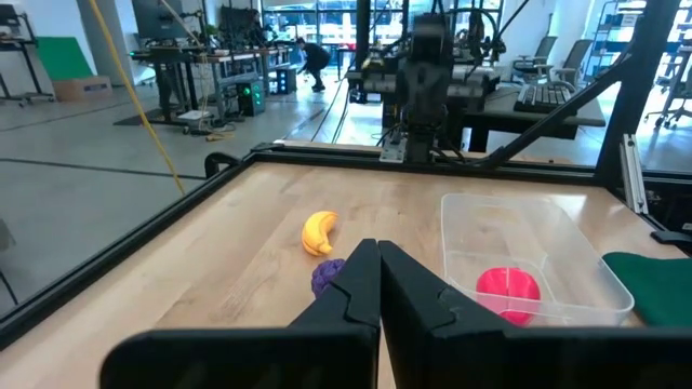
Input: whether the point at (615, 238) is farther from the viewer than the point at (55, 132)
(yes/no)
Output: No
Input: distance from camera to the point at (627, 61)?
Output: 58.4 cm
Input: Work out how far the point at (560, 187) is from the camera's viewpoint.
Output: 67.4 cm
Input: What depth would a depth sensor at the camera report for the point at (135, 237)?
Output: 46.5 cm
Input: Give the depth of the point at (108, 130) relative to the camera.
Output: 434.7 cm
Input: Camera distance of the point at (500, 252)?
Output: 46.7 cm
